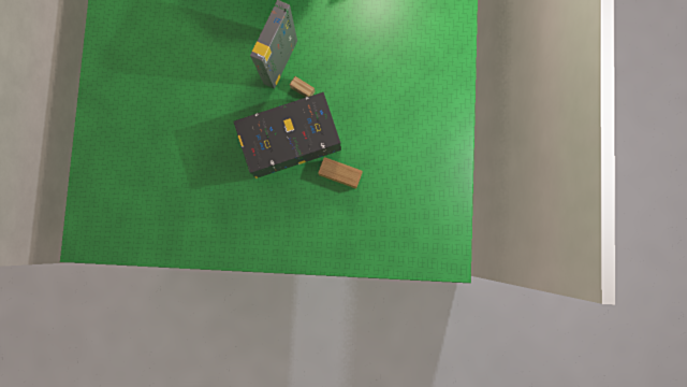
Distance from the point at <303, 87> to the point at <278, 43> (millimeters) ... 109
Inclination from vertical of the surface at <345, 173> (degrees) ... 90
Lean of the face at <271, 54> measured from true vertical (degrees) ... 1
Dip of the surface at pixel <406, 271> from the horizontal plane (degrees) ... 0
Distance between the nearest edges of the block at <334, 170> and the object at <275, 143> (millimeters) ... 7
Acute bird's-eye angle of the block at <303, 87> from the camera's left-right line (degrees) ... 32
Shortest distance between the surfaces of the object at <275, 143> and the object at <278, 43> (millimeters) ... 59
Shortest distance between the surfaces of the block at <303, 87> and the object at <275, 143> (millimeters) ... 15
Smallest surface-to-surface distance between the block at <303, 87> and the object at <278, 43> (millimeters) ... 28
